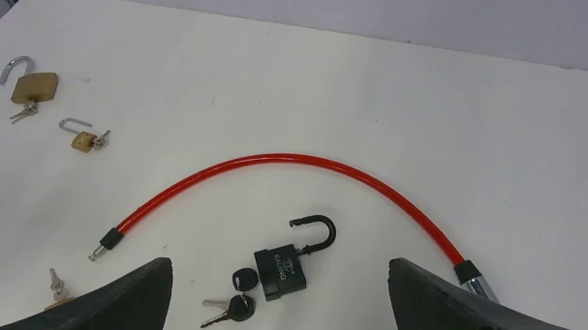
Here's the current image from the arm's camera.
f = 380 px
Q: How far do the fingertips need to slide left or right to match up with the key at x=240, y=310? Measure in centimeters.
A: left 4.4
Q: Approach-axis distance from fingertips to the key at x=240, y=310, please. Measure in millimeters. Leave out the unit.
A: 109
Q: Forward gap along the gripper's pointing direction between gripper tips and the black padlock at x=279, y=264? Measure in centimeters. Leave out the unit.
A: 15.1
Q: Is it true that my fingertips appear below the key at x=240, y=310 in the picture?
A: no
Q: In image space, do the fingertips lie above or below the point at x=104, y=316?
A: above
